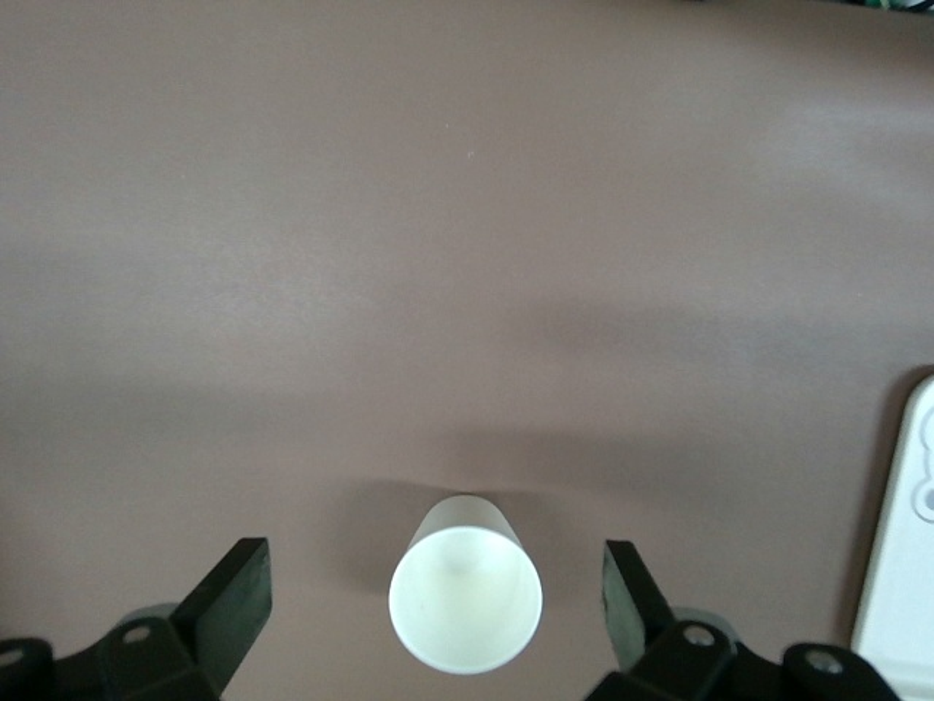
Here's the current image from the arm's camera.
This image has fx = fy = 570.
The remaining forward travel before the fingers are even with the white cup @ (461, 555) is 0.194 m.
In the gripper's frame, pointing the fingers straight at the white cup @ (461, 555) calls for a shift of 0.004 m to the right and 0.084 m down.
